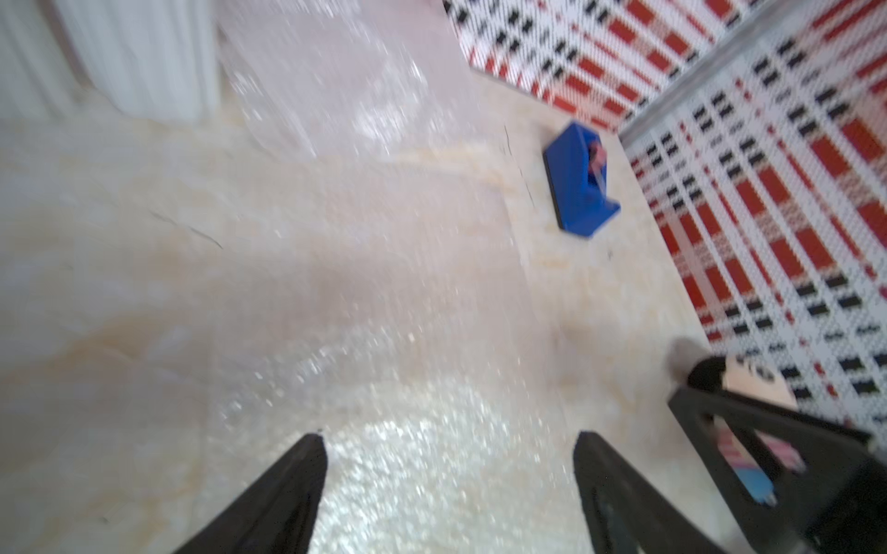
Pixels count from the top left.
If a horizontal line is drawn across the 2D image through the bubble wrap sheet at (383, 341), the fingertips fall below it.
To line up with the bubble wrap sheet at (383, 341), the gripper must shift left.
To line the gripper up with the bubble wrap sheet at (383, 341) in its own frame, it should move 2.1in to the left and 3.1in down.
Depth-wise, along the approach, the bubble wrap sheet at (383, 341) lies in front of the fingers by 5.8in.
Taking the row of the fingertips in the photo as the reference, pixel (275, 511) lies below it.
